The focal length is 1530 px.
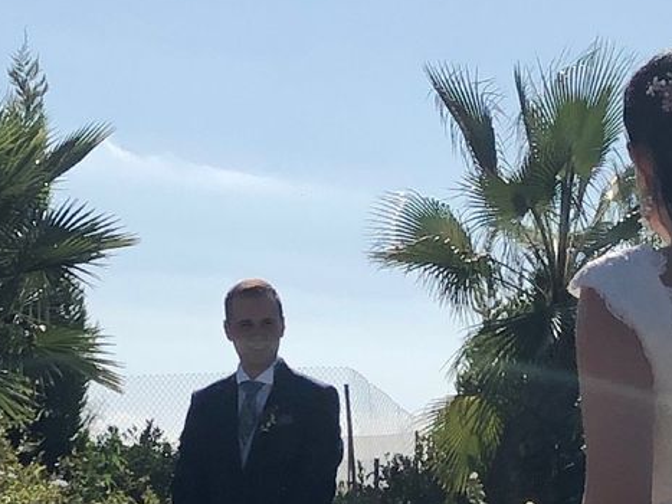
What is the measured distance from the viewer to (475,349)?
1175cm

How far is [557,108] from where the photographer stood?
459 inches

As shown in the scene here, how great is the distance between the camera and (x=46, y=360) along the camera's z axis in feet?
38.6

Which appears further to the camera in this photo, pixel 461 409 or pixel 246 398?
pixel 461 409

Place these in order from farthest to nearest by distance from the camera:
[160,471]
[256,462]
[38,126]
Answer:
[160,471]
[38,126]
[256,462]

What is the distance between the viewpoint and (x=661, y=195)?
204cm

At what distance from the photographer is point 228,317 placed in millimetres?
5209

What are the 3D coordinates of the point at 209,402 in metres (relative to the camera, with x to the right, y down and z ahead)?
(-0.43, 0.51, 5.23)

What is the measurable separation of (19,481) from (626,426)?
22.3 ft

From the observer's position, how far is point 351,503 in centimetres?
1384

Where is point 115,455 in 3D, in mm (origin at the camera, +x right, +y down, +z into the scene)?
(-1939, 1794, 13495)

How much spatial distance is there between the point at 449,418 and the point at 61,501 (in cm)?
511

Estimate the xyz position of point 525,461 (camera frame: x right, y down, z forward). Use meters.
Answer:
(1.53, 1.69, 12.28)

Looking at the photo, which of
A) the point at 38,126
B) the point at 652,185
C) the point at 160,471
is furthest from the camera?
the point at 160,471

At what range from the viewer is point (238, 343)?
519 centimetres

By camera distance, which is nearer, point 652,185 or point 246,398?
point 652,185

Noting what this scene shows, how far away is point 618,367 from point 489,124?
10318mm

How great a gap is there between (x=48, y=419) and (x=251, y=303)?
10.9 metres

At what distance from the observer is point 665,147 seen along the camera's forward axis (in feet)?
6.64

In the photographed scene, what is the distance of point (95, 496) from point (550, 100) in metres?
5.38

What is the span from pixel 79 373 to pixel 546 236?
384cm

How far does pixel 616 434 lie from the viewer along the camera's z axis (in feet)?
6.10
